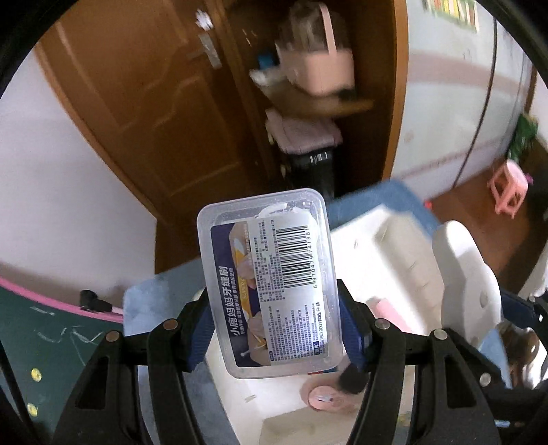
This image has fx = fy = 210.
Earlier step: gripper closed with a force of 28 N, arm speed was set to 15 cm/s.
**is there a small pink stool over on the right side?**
Yes, near the right edge.

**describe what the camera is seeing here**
A black gripper holds a clear plastic package with a barcode label above a white bin with a few items in it, with a brown wooden door and open shelves behind.

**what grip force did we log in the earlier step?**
The logged grip force was 28 N.

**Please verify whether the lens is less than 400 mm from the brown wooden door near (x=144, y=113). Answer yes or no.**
no

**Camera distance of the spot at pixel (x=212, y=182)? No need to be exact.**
about 1294 mm

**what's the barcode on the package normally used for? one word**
Scanning

